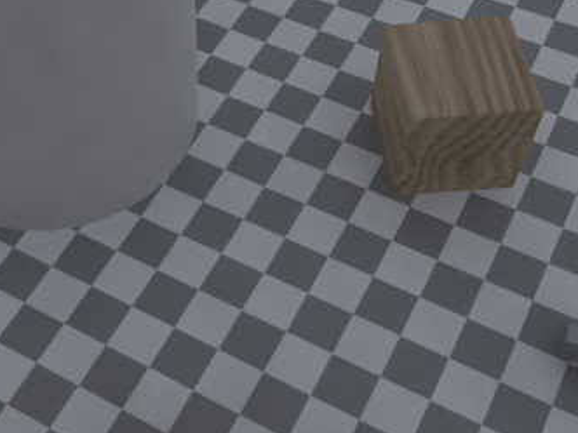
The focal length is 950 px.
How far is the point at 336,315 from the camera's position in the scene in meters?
0.22

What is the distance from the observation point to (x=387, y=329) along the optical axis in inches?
8.67

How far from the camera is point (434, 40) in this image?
9.08 inches

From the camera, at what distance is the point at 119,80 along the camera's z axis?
0.651 feet

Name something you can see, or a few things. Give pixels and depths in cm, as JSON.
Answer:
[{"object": "cube", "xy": [453, 105], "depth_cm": 21.9}]

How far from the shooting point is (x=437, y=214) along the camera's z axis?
23.9cm
